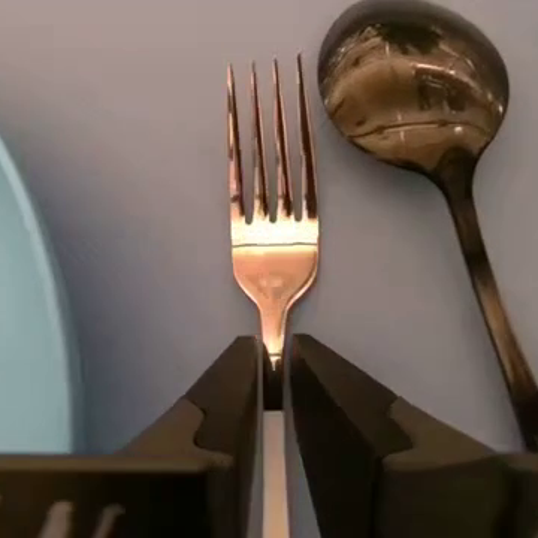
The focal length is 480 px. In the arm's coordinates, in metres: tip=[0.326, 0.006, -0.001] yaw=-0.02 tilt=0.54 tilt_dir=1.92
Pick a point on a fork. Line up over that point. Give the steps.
Fork: at (275, 266)
Going straight down, the gripper lands at: (272, 352)
Gap right in the picture ≈ 0.002 m
Gap up in the picture ≈ 0.020 m
Picture right, in the arm's axes = (cos(yaw), sin(yaw)) = (cos(-0.02), sin(-0.02)) = (1.000, -0.020)
Picture up, in the arm's axes = (-sin(yaw), cos(yaw)) = (0.020, 1.000)
Move = gap right * picture right + gap up * picture up = 0.002 * (1.000, -0.020) + 0.020 * (0.020, 1.000) = (0.002, 0.020) m
Target = tip + move = (0.326, 0.006) + (0.002, 0.020) = (0.328, 0.026) m
Distance to move = sqrt(0.002^2 + 0.020^2) = 0.02010 m
Already lined up (within 0.02 m)? 0.02010 >= 0.02, so no
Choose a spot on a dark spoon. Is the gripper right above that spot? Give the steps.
Dark spoon: at (416, 75)
Going straight down, the gripper lands at: (272, 352)
Gap right in the picture ≈ 0.034 m
Gap up in the picture ≈ 0.062 m
Picture right, in the arm's axes = (cos(yaw), sin(yaw)) = (cos(-0.02), sin(-0.02)) = (1.000, -0.020)
Picture up, in the arm's axes = (-sin(yaw), cos(yaw)) = (0.020, 1.000)
Move = gap right * picture right + gap up * picture up = 0.034 * (1.000, -0.020) + 0.062 * (0.020, 1.000) = (0.035, 0.061) m
Target = tip + move = (0.326, 0.006) + (0.035, 0.061) = (0.361, 0.067) m
Distance to move = sqrt(0.035^2 + 0.061^2) = 0.070 m
Lined up (within 0.02 m)? 0.070 >= 0.02, so no
